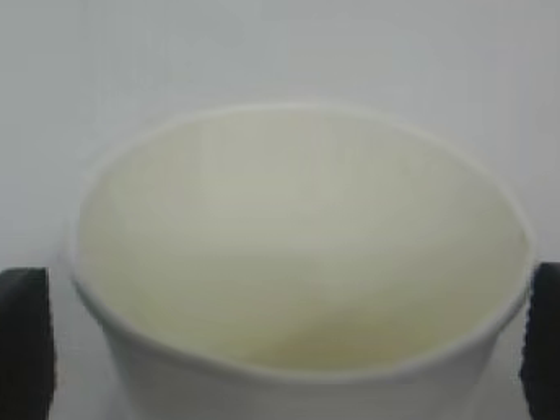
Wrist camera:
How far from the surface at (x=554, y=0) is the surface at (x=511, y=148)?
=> 37 mm
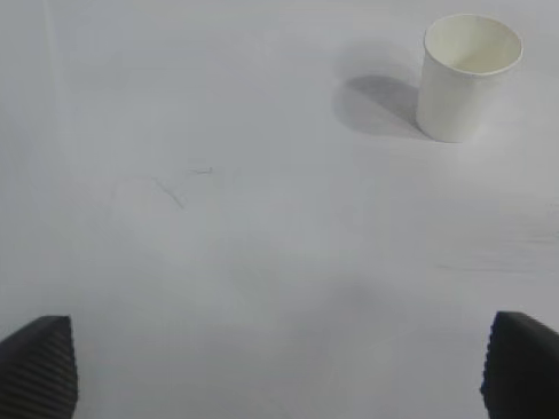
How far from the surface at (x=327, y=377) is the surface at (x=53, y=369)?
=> 285 mm
